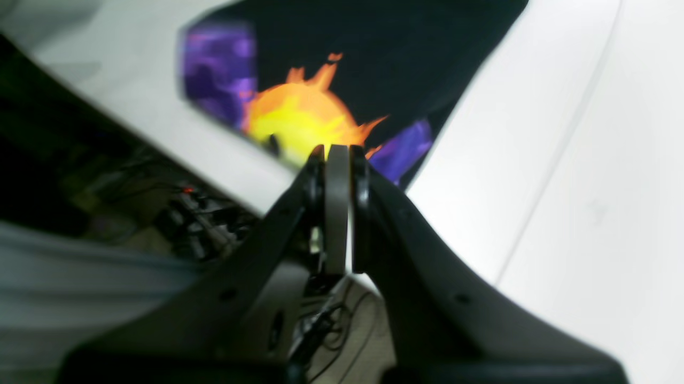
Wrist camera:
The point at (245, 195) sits 208 millimetres from the camera.
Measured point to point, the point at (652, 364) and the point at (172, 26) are 420 millimetres apart.
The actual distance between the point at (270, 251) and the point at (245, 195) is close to 148 millimetres.
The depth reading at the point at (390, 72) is 226 millimetres.
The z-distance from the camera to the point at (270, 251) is 70 millimetres.
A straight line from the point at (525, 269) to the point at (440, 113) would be 118 millimetres long.
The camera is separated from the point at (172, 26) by 259 millimetres.
